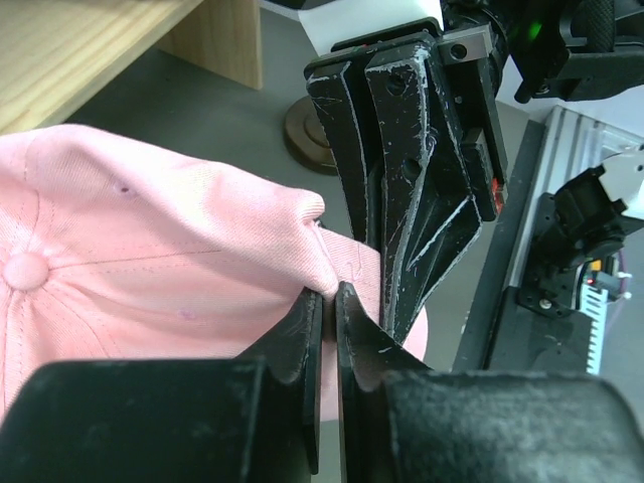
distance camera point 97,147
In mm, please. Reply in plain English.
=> The depth is 140 mm.
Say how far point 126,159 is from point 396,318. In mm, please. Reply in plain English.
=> Straight line: 124 mm.
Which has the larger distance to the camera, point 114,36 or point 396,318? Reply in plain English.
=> Point 114,36, it's more distant.
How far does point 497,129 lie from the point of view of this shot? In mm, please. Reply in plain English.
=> The camera is 173 mm from point 497,129.
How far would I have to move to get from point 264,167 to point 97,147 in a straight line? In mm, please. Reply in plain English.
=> It's about 442 mm.
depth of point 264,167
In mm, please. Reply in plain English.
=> Looks like 575 mm.
